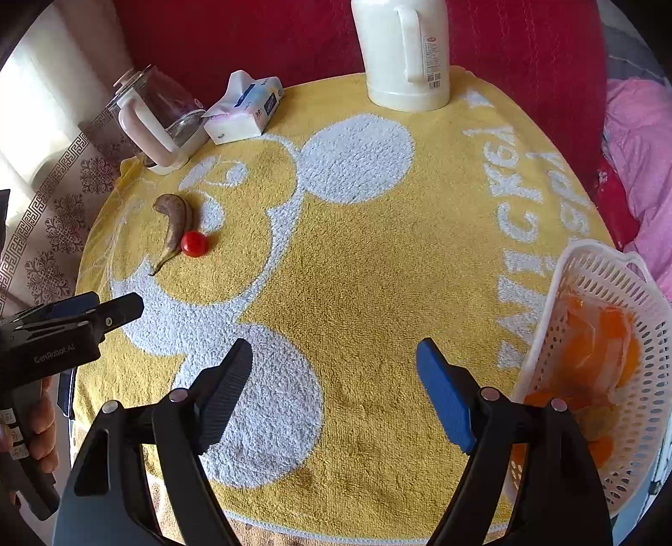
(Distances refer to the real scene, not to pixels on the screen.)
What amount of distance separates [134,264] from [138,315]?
0.681 ft

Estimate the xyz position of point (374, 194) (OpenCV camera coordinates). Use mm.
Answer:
(37, -75, 242)

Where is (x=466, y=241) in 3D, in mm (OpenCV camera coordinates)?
(111, -27, 201)

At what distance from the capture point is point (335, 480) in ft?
0.463

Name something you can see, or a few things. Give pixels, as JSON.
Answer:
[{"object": "white basket", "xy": [589, 268]}, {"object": "cream thermos", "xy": [403, 48]}]

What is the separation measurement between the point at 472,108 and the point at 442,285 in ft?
0.932

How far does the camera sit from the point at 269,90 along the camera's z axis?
33.4 centimetres

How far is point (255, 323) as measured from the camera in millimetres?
211

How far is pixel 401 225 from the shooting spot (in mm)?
221

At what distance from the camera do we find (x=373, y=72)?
10.85 inches

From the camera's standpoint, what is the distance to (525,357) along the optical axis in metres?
0.150

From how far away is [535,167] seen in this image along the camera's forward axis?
0.215 meters

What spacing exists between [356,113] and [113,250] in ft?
1.399

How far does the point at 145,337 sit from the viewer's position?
0.755 ft

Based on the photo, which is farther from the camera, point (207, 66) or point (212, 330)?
point (207, 66)

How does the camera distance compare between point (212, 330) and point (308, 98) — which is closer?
point (212, 330)

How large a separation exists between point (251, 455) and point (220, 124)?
1.358 feet

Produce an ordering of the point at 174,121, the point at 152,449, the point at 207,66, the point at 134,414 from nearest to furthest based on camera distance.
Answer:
the point at 134,414 < the point at 152,449 < the point at 174,121 < the point at 207,66
